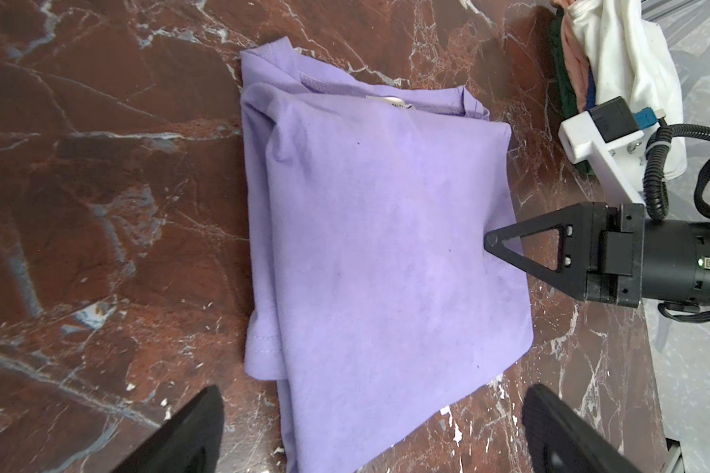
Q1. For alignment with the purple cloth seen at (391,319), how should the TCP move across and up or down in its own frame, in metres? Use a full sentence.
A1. To center the purple cloth seen at (391,319) on the tool axis, the gripper moves 0.013 metres right and 0.059 metres down.

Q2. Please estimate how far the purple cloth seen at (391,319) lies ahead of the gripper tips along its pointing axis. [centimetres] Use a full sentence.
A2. Along the gripper's pointing direction, the purple cloth seen at (391,319) lies ahead of the fingertips by 9.7 centimetres.

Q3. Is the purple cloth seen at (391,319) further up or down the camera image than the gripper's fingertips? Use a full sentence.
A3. In the camera image, the purple cloth seen at (391,319) appears further up.

